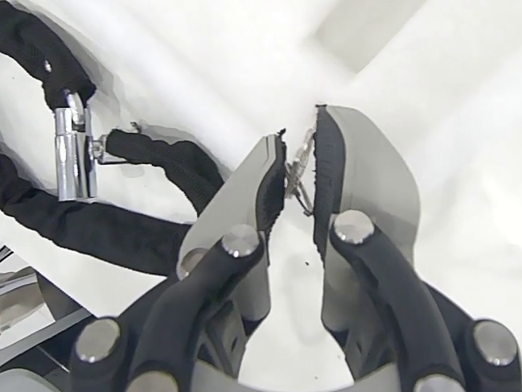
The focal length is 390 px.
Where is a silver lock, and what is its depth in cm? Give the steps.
Position in the image: (73, 157)
Endpoints: (69, 92), (77, 200)
Size in the image = √((77 - 69)² + (200 - 92)²) = 108 px
True size ≈ 5.6 cm
Depth = focal length · true size / size in the image = 390 · 5.6 / 108 = 20.2 cm
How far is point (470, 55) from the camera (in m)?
0.127
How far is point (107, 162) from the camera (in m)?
0.213
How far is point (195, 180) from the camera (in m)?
0.198
